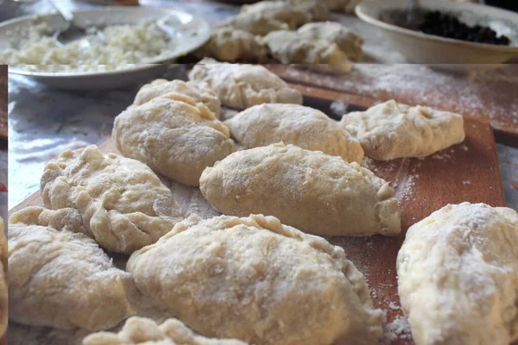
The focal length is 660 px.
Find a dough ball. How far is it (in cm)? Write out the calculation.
Pixel: (303, 191)
Edges: (203, 172), (398, 209)
Size in the image = √((398 − 203)² + (209 − 172)²) = 198 px
Actual size ≈ 9.5 cm
Depth = focal length × actual size ÷ size in the image = 660 × 9.5 ÷ 198 = 31.7 cm
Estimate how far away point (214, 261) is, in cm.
26.6
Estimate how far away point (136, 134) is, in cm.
34.9
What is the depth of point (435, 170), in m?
0.37
